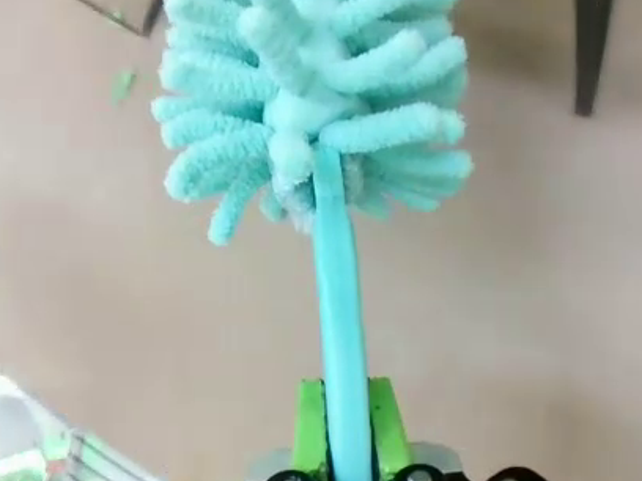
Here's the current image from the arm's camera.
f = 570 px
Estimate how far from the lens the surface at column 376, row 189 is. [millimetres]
173 mm.

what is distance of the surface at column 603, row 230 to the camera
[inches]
13.1 in.

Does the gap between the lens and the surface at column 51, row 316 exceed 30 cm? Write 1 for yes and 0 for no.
1

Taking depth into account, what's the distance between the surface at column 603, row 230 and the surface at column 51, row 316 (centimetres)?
49.3 cm.

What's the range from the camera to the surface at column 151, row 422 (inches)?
17.8 in.

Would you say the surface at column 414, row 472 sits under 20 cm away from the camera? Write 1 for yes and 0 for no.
1

